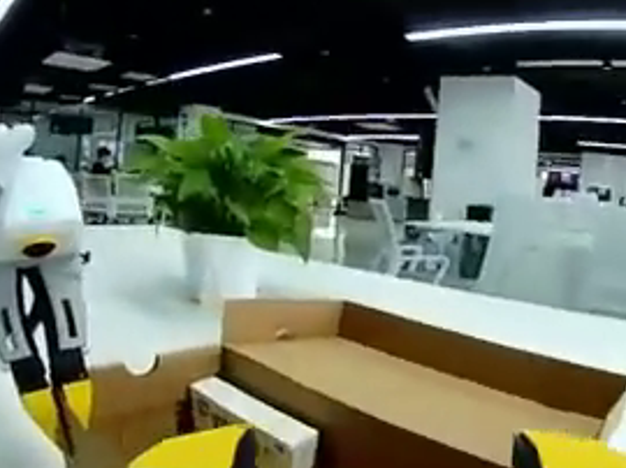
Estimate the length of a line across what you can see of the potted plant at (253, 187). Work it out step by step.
Actual size ≈ 25.4 cm
Endpoints: (177, 226), (307, 161)
Apparent size = √((307 - 177)² + (226 - 161)²) = 145 px
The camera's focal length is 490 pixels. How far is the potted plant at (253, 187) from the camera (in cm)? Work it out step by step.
Distance from the camera = focal length · actual size / apparent size = 490 · 25.4 / 145 = 85.8 cm
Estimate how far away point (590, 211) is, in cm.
107.9
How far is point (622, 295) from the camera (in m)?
0.97
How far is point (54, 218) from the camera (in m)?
0.24
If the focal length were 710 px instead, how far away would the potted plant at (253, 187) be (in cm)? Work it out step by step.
Distance from the camera = focal length · actual size / apparent size = 710 · 25.4 / 145 = 124.4 cm
